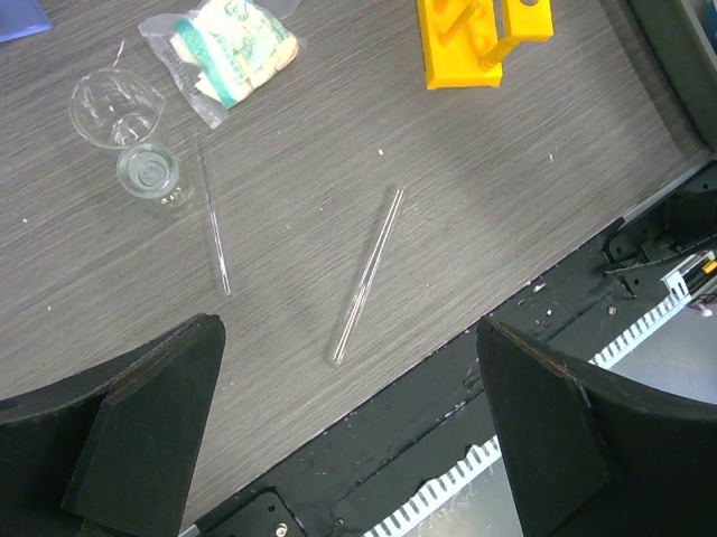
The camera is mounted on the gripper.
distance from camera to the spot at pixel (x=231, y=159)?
0.388 metres

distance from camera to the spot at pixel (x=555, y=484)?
0.093 metres

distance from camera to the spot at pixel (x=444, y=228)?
0.431 metres

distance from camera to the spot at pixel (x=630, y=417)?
0.068 metres

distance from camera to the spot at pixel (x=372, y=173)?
0.416 metres

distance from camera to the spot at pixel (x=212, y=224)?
0.383 metres

